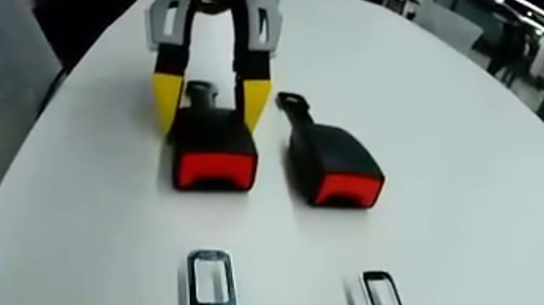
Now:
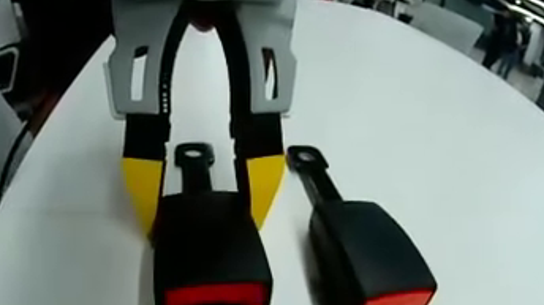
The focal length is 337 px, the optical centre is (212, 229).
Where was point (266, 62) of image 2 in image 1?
[261, 18]
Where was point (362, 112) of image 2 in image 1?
[347, 79]
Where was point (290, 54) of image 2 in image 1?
[277, 13]
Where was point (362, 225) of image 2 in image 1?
[328, 136]
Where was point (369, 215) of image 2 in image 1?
[335, 133]
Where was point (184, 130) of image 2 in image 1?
[195, 72]
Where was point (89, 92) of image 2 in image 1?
[114, 44]
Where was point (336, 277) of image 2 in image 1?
[305, 165]
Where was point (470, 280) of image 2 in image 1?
[424, 201]
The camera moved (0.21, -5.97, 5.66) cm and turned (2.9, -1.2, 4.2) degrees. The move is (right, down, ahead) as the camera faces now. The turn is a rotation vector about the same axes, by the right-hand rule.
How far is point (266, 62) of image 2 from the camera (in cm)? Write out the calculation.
In image 1: (261, 18)
Lens distortion: too large to triangulate
Depth by eye: about 16.5 cm
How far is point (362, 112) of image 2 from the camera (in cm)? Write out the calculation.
In image 1: (347, 79)
Lens distortion: too large to triangulate
Depth by eye: about 33.8 cm
